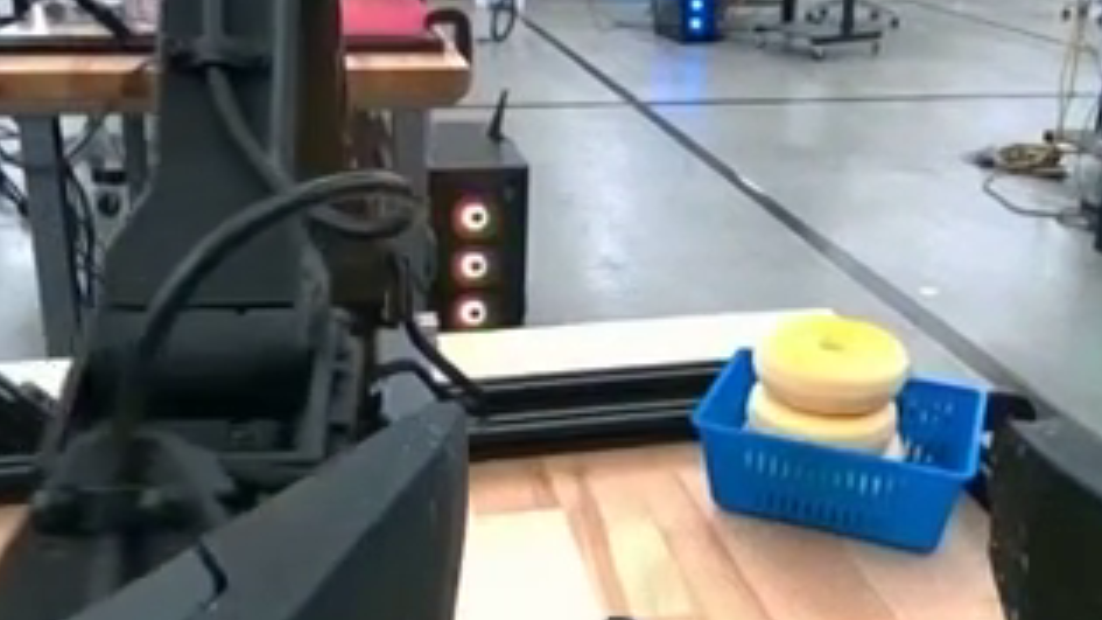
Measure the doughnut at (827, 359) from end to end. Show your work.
Actual size ≈ 8.2 cm
Edge pixels: (757, 366), (907, 366)
Apparent size = 907 − 757 = 150 px
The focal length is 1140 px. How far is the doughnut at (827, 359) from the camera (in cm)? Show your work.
Distance from the camera = focal length × actual size ÷ apparent size = 1140 × 8.2 ÷ 150 = 62.3 cm
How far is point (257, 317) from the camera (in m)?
0.347
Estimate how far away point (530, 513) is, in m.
0.642
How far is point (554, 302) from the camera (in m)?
3.028
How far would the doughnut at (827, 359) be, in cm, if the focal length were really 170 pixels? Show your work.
Distance from the camera = focal length × actual size ÷ apparent size = 170 × 8.2 ÷ 150 = 9.3 cm
